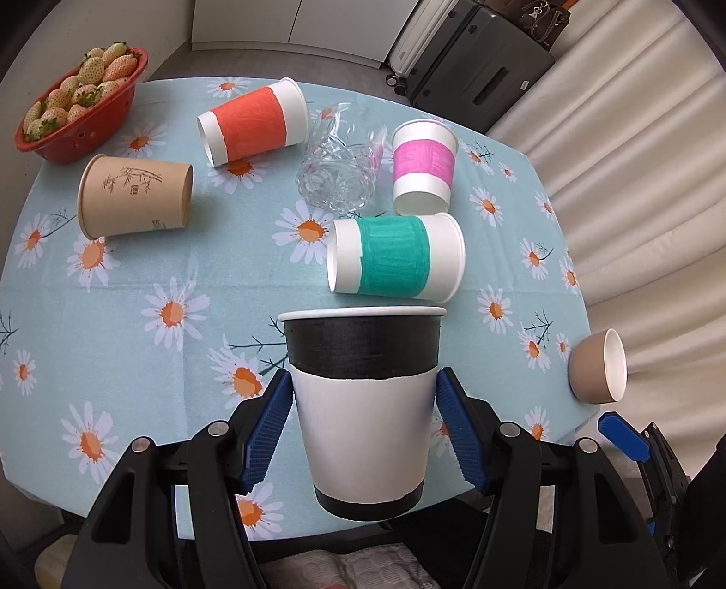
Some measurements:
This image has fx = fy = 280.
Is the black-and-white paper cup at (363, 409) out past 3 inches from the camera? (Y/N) Y.
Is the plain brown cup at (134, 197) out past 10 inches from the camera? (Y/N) N.
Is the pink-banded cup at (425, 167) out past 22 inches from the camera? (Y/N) N.
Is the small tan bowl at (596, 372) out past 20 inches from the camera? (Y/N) N.
